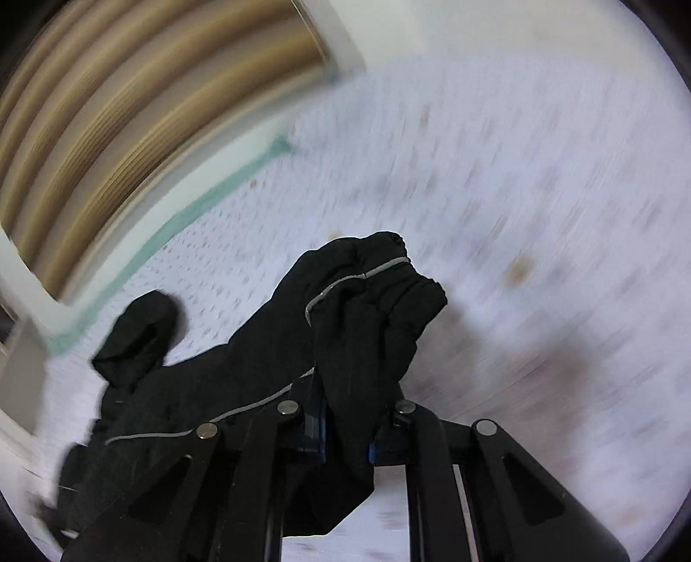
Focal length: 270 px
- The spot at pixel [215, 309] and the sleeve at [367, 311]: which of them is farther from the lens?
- The spot at pixel [215, 309].
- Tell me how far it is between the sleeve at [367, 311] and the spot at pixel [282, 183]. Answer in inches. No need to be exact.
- 22 in.
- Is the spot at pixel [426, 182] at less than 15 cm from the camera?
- No.
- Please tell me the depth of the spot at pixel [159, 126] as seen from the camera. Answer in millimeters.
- 560 mm.
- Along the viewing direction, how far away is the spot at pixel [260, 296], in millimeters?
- 391 mm.
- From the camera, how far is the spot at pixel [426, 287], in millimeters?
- 112 mm.
